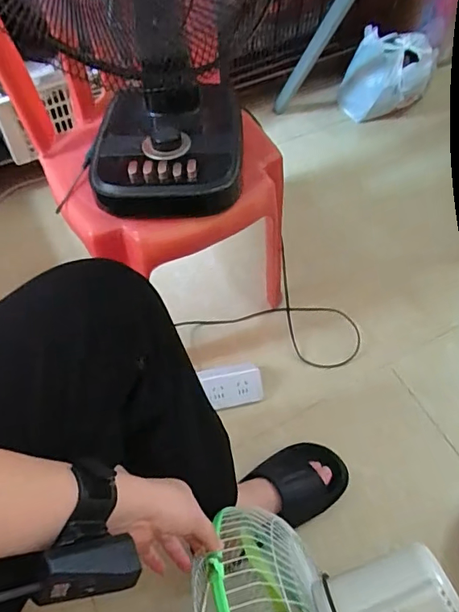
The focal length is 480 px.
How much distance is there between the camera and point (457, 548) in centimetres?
70.6

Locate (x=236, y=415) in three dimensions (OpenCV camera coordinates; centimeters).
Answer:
(1.2, 18.4, 80.8)

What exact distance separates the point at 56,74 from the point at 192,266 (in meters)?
0.421

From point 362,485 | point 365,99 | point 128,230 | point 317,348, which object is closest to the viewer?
point 128,230

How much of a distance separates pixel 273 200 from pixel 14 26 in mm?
350

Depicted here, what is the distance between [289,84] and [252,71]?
3.73 inches

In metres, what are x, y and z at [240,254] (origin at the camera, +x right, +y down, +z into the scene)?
(0.022, -0.102, 0.955)

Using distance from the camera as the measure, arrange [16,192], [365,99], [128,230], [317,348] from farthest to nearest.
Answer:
[365,99] > [16,192] > [317,348] > [128,230]

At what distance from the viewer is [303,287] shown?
95.1 centimetres

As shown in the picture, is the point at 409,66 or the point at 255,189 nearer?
the point at 255,189

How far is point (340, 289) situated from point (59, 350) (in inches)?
25.86

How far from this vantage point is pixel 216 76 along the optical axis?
68.6 centimetres

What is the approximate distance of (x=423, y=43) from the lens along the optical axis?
1.153 m

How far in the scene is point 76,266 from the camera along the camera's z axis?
424mm

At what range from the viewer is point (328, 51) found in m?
1.226

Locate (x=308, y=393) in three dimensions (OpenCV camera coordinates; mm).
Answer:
(137, 152, 836)

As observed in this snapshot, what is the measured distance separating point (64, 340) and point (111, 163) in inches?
10.65

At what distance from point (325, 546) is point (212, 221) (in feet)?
1.639

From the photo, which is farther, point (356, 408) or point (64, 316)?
point (356, 408)

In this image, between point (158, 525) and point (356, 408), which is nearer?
point (158, 525)

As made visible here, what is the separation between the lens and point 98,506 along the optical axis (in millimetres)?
359

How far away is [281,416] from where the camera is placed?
0.813m

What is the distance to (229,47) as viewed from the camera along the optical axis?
1.077 meters
